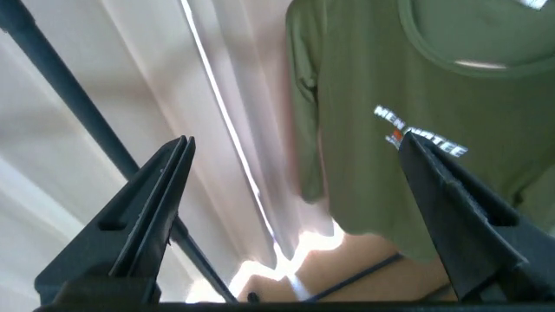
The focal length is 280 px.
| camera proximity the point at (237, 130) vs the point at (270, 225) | the point at (237, 130) |
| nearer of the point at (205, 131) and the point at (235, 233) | the point at (205, 131) |
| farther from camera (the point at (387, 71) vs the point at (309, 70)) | the point at (309, 70) |
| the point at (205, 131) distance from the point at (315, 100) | 24.3 centimeters |
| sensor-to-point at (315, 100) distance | 42.6 centimeters |
